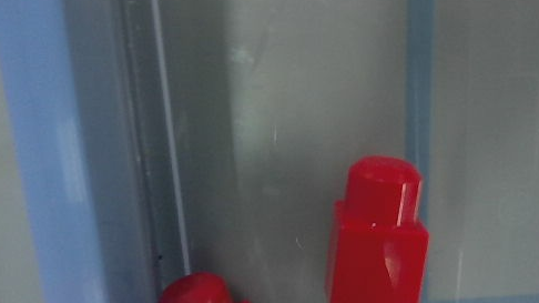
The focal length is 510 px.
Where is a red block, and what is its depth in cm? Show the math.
Location: (380, 239)
Endpoints: (331, 237), (426, 251)
Apparent span = √((426 - 331)² + (251 - 237)²) = 96 px
Actual span ≈ 3.2 cm
Distance = focal length · actual span / apparent span = 510 · 3.2 / 96 = 17.0 cm
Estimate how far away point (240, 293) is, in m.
0.211
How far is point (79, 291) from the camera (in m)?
0.166
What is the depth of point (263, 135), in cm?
19.6
